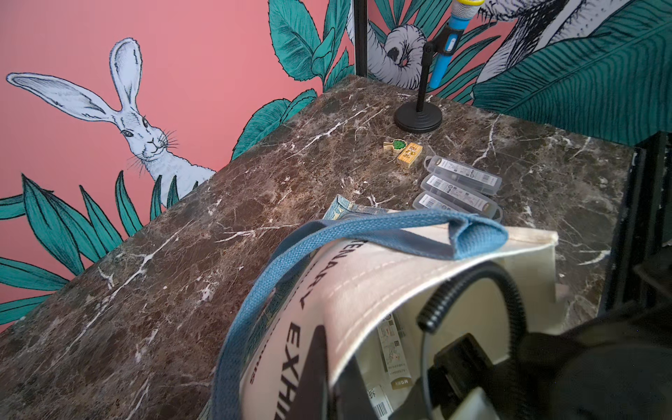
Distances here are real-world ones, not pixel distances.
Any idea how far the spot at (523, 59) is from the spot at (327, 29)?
513 mm

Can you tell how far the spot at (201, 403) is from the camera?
311 mm

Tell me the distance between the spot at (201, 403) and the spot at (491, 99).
902 mm

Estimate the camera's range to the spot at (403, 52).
772 mm

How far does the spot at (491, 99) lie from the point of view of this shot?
675 mm

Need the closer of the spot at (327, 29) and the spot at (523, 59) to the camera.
the spot at (523, 59)

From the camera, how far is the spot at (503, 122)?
565 mm

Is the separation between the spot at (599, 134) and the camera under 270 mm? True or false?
false

